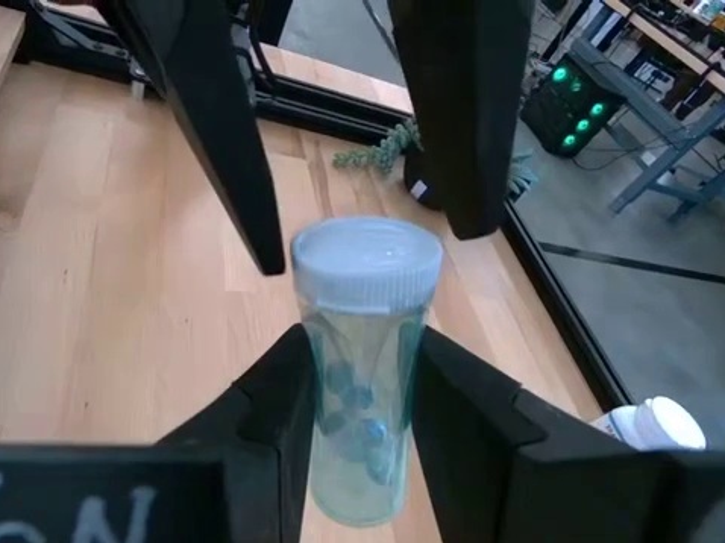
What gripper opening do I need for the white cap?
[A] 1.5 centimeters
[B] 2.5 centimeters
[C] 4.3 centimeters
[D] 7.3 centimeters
B

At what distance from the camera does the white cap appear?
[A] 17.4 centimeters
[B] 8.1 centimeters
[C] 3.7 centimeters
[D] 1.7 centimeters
B

